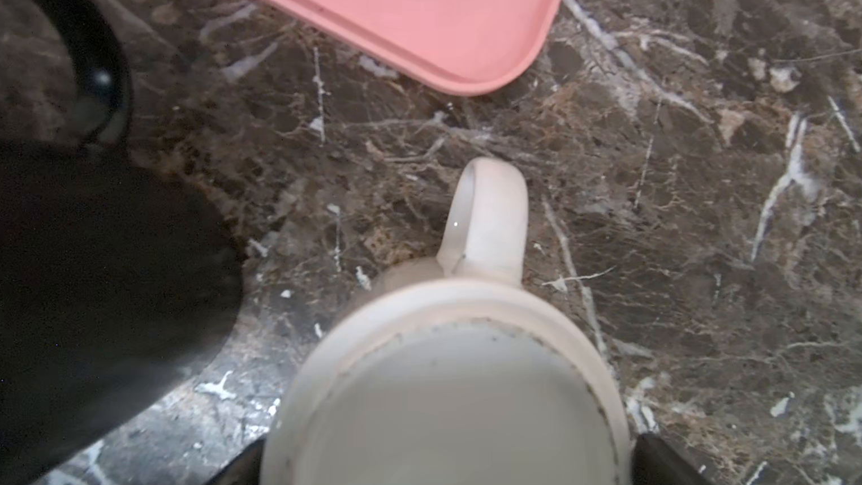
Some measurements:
If y grows downward from the top of the photo, does the handle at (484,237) have a bigger y than the off-white mug?
1. yes
2. no
2.
If the items were listed from top to bottom as they appear in the image, would the off-white mug come before the handle?
1. yes
2. no
2.
